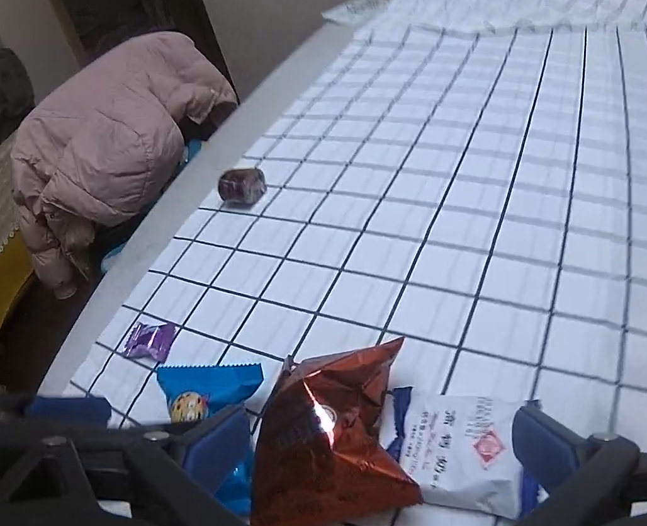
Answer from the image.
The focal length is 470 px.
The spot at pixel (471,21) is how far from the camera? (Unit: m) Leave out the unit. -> 0.570
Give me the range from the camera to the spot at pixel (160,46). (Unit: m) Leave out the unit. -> 0.943
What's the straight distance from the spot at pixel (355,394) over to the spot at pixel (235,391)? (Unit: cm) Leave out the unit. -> 6.8
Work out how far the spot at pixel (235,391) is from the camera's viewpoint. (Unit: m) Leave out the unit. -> 0.241
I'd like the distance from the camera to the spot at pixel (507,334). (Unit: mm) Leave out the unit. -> 255
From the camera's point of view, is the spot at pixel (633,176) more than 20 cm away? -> Yes.
